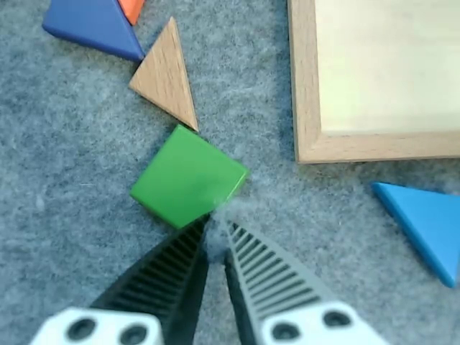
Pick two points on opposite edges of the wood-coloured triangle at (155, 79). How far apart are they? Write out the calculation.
True span ~ 2.4 cm
Edge pixels: (129, 85), (186, 73)
Span in pixels = sqrt((186 - 129)**2 + (85 - 73)**2) = 58 px
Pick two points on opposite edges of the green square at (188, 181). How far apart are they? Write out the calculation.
True span ~ 3.5 cm
Edge pixels: (162, 218), (214, 147)
Span in pixels = sqrt((214 - 162)**2 + (218 - 147)**2) = 88 px
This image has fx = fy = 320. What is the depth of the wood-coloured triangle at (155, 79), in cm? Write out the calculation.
Distance = focal length * true span / span in pixels = 320 * 2.4 / 58 = 13.2 cm
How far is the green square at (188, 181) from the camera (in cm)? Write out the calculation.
Distance = focal length * true span / span in pixels = 320 * 3.5 / 88 = 12.7 cm
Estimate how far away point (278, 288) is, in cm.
8.4
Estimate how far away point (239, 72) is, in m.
0.142
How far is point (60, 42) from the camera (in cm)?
14.8
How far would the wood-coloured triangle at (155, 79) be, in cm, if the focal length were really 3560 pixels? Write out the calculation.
Distance = focal length * true span / span in pixels = 3560 * 2.4 / 58 = 147.3 cm
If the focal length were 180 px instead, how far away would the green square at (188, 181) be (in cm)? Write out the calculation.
Distance = focal length * true span / span in pixels = 180 * 3.5 / 88 = 7.2 cm
